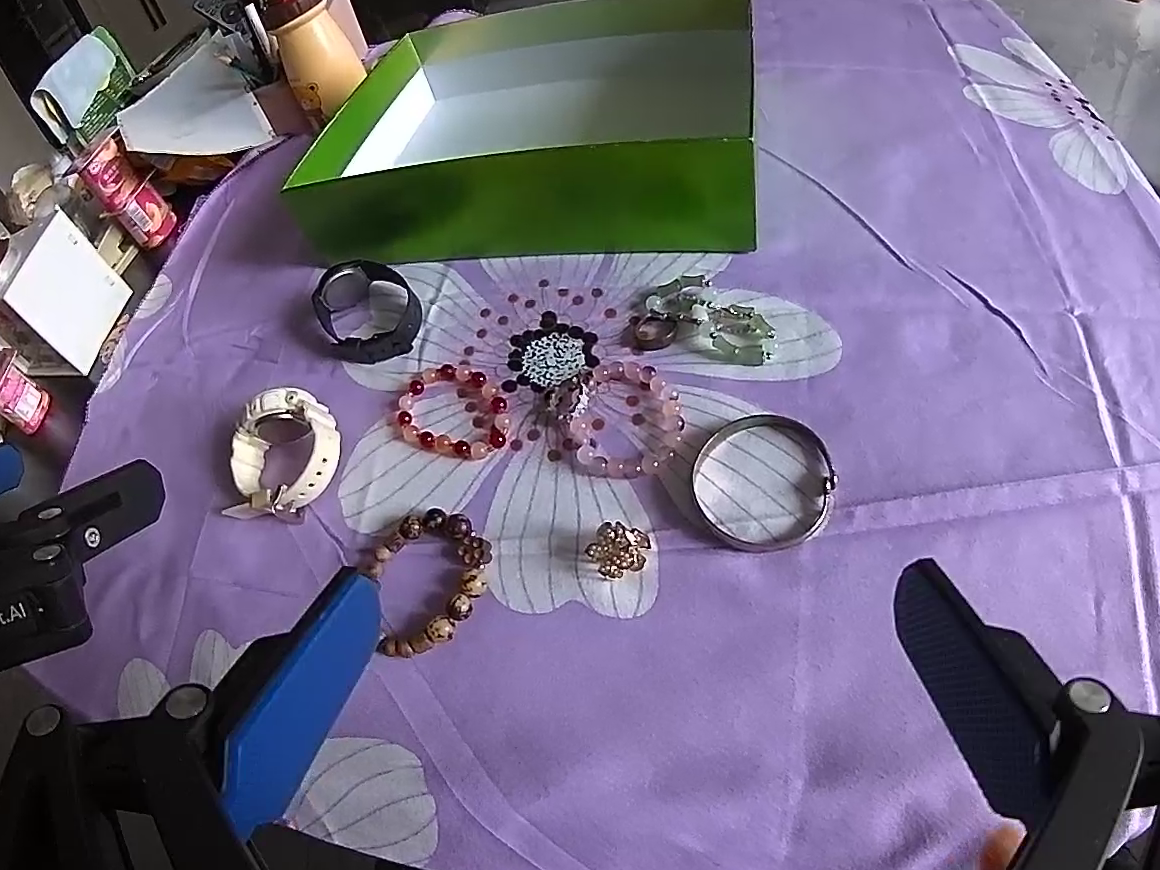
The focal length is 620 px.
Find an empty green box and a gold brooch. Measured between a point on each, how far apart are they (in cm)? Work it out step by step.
Empty green box: at (551, 203), depth ≈ 30.3 cm
Gold brooch: at (616, 548), depth ≈ 23.0 cm
Difference across the image ≈ 16.1 cm
Depth difference = 30.3 − 23.0 = 7.3 cm
Distance = √(difference across the image² + depth difference²) = √(16.1² + 7.3²) = 17.7 cm
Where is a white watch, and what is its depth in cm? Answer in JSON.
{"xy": [283, 451], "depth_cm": 29.4}
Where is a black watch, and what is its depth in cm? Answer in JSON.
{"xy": [366, 313], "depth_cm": 34.0}
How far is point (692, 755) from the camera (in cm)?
19.5
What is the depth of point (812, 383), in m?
0.271
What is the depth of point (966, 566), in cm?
21.5
